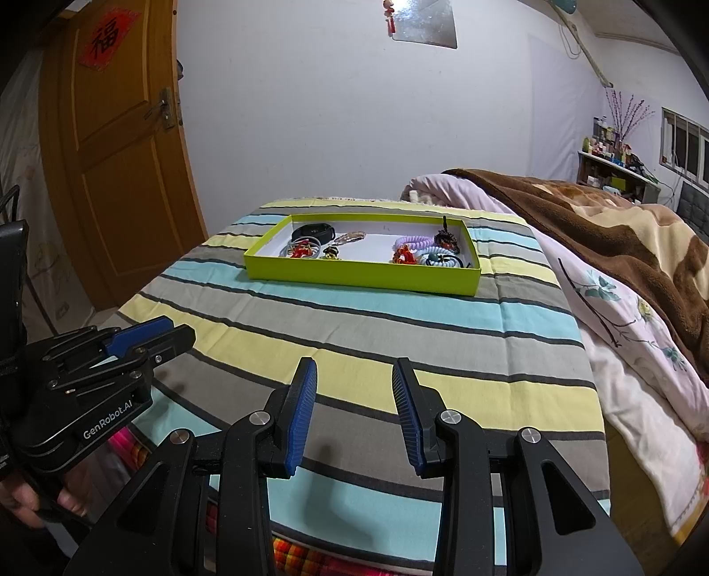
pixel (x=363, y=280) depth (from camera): 0.30 metres
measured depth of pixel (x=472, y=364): 0.21 metres
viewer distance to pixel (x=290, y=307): 0.28 metres
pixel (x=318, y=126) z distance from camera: 1.16 metres
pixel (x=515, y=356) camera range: 0.21 metres
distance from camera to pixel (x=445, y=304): 0.27 metres
